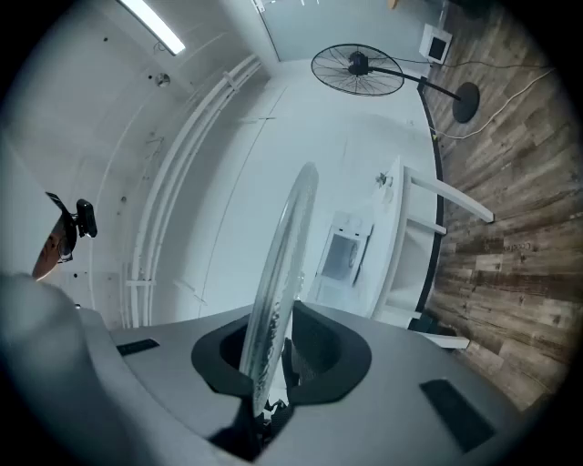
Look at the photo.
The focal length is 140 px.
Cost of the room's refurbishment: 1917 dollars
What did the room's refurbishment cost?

1917 dollars

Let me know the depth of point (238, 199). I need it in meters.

1.40 m

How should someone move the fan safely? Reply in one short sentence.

Switch it off and unplug it, then carry it by its stand.

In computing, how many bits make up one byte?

Eight bits

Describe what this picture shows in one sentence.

A tilted fisheye view of a pale room with a wood-look floor, a black fan on a stand, white furniture, and a clear, thin object upright in front of the camera.

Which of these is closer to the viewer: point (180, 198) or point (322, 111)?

point (322, 111)

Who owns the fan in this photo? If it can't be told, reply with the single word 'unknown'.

unknown

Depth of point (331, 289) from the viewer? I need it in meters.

0.70 m

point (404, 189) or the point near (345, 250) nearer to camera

point (404, 189)

